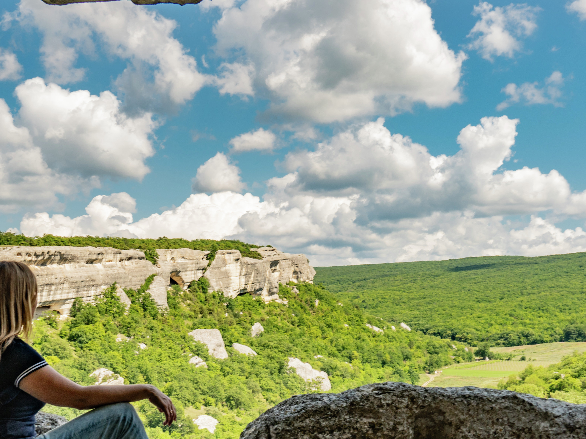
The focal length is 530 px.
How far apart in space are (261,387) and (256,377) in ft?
2.80

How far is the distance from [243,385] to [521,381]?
15.6 m

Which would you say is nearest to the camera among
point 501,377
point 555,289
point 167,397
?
point 167,397

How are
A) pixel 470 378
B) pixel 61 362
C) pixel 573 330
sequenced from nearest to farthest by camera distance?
pixel 61 362 < pixel 470 378 < pixel 573 330

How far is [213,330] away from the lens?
32697mm

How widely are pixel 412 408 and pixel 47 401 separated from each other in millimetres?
2605

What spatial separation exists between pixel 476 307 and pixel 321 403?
2461 inches

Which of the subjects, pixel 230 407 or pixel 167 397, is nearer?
pixel 167 397

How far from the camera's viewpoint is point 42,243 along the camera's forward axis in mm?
28239

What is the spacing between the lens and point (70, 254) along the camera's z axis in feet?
90.3

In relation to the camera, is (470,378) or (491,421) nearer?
(491,421)

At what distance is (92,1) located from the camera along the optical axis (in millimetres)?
4164

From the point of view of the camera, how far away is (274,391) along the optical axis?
99.7ft

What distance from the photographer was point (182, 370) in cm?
2757

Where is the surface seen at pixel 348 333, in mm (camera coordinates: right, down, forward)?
(4463, 9569, 43553)

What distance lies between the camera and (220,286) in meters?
37.6

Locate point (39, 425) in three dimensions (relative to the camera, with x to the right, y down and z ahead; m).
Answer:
(-1.80, 1.47, 3.50)

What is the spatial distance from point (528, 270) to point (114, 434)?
3471 inches

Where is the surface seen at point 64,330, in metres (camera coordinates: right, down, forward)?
(-11.96, 5.82, 26.24)

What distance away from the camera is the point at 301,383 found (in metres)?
32.1

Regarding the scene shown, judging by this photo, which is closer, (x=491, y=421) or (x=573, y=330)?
(x=491, y=421)

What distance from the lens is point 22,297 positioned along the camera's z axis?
262 centimetres

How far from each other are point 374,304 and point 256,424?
67028mm
